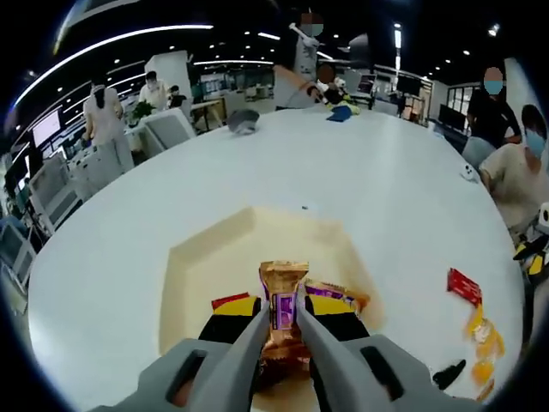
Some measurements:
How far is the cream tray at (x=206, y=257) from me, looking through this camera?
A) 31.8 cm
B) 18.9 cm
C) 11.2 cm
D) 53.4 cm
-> B
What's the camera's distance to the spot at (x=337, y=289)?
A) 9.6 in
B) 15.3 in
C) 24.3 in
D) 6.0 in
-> D
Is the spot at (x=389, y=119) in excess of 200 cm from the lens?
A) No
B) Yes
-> A
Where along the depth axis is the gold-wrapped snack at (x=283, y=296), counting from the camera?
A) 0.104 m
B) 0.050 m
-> A
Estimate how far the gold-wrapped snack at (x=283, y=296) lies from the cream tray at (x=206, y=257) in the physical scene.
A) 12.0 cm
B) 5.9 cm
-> A
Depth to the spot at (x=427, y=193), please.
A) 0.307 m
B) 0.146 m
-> A
